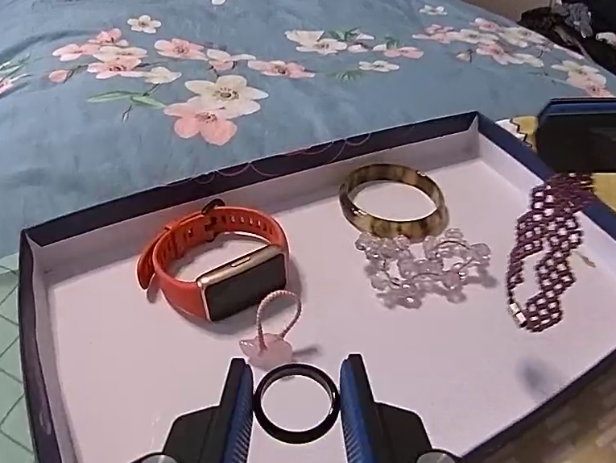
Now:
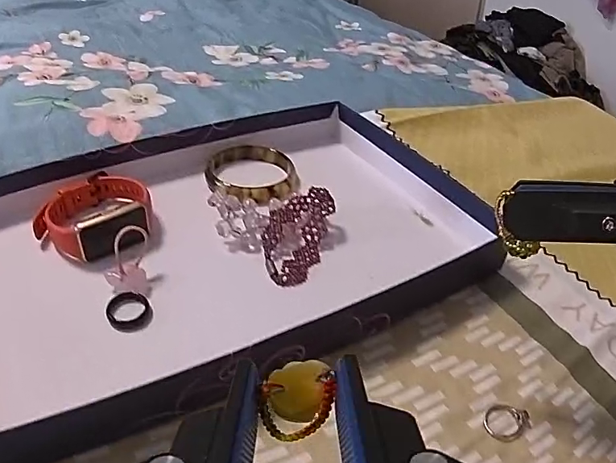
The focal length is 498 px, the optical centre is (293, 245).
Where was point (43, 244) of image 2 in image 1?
[151, 294]
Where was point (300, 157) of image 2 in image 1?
[441, 177]
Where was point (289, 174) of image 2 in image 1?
[438, 202]
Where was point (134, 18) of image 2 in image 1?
[206, 2]
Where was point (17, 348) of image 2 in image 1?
[133, 440]
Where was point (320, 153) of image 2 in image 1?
[460, 171]
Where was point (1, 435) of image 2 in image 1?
out of view
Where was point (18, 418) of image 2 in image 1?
out of view
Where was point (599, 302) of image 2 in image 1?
out of view
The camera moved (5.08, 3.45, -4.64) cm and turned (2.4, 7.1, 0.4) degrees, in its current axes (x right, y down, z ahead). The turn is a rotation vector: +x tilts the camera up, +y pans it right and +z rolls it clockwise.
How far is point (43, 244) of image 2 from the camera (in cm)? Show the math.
In image 1: (151, 294)
Lens distortion: too large to triangulate
Depth ~ 26.9 cm
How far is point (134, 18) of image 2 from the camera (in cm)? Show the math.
In image 1: (206, 2)
Lens distortion: too large to triangulate
Depth ~ 102.7 cm
